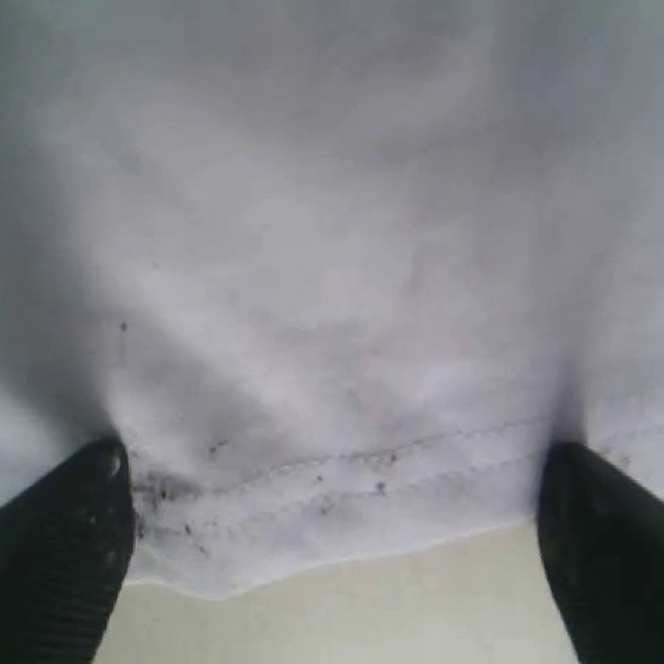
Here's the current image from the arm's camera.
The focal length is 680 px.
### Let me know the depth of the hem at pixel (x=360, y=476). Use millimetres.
121

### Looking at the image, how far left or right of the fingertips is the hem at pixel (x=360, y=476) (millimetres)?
right by 5

